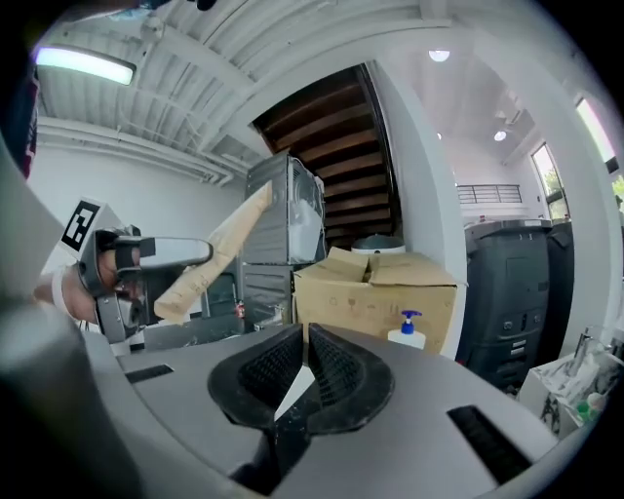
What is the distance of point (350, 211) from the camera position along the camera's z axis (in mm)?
2114

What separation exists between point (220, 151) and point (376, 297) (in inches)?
95.42

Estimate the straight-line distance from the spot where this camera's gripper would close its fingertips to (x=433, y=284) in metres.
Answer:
0.359

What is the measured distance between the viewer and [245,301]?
1.084m

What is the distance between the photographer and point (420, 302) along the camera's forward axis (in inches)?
12.22

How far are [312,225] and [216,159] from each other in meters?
1.676

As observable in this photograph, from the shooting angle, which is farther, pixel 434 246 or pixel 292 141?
pixel 292 141

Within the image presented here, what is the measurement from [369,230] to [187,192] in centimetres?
283.8

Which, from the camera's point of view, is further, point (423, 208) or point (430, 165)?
point (423, 208)

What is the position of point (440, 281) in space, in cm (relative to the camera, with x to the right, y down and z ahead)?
(33.0, 8.2, 30.3)

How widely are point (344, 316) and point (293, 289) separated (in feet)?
1.662

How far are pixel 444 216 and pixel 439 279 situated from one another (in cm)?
30.9

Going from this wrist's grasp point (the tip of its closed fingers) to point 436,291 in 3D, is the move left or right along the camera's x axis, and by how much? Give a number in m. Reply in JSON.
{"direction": "right", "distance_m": 0.311}

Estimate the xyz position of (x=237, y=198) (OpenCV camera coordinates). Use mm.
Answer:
(-1386, -955, 2512)

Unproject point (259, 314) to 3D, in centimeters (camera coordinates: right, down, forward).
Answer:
(-37.8, 47.7, 99.6)

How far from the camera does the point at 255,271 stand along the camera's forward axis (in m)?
1.026

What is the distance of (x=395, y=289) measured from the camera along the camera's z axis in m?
0.343

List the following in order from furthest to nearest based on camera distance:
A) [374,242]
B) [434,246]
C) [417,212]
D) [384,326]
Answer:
1. [374,242]
2. [417,212]
3. [434,246]
4. [384,326]

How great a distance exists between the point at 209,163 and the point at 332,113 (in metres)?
1.690

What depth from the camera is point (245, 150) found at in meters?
1.765

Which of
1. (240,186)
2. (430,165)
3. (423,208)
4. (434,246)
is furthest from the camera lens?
(240,186)

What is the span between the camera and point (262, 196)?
17.9 centimetres

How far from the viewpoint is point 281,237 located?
921 millimetres

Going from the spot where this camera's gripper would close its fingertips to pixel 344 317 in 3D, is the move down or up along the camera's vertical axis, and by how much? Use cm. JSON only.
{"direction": "down", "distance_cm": 15.9}

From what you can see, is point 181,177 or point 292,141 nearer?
point 292,141

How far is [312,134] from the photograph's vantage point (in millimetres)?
1317

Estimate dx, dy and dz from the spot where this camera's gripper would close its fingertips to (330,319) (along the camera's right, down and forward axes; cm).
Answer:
(6.8, 17.9, 35.3)
